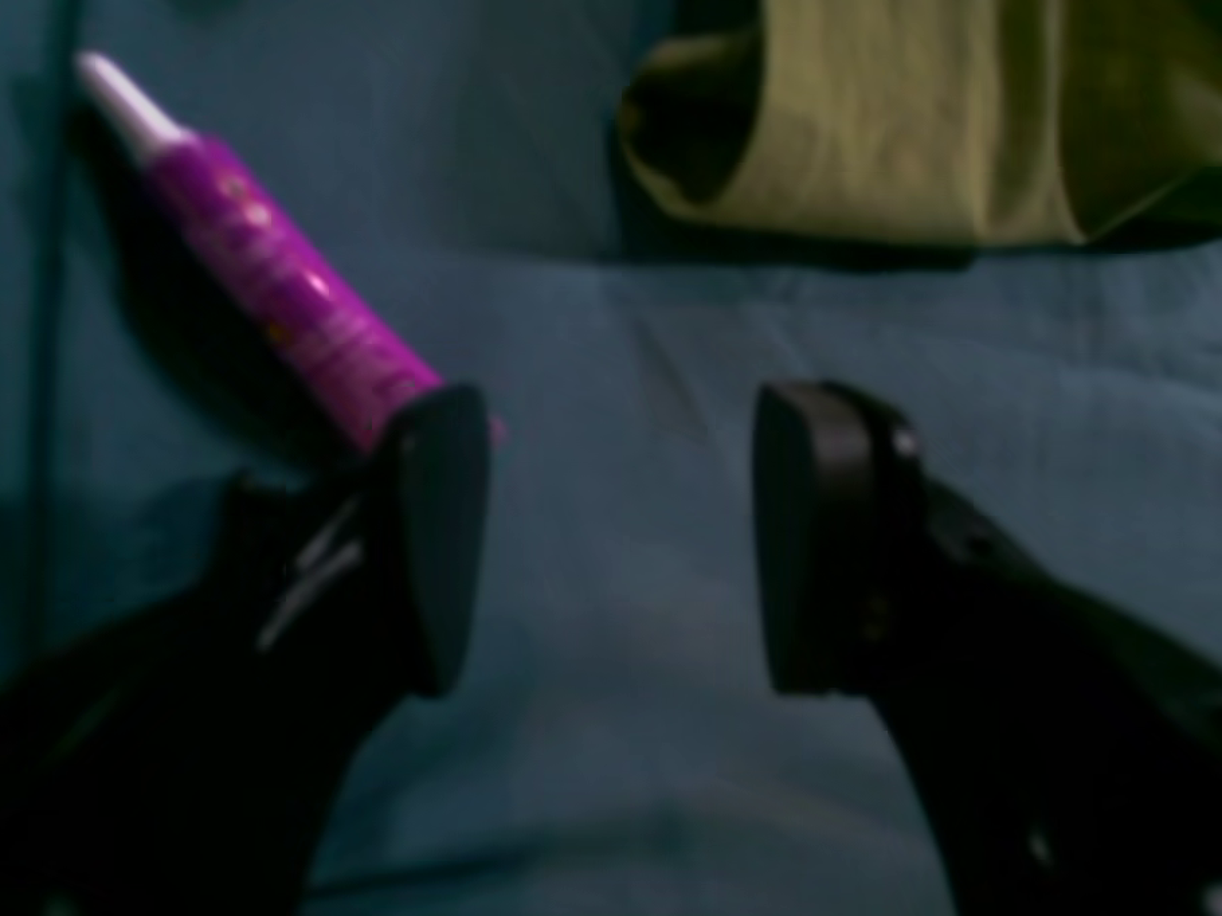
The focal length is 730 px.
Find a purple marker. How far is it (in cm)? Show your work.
Location: (340, 347)
Edge pixels: (208, 267), (276, 204)
Span in the image = sqrt((276 - 208)^2 + (267 - 204)^2) = 93 px
Physical span ≈ 1.5 cm
Depth = focal length * physical span / span in the image = 730 * 1.5 / 93 = 11.8 cm
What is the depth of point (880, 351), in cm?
19.8
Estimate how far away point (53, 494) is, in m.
0.12
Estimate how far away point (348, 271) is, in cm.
13.9
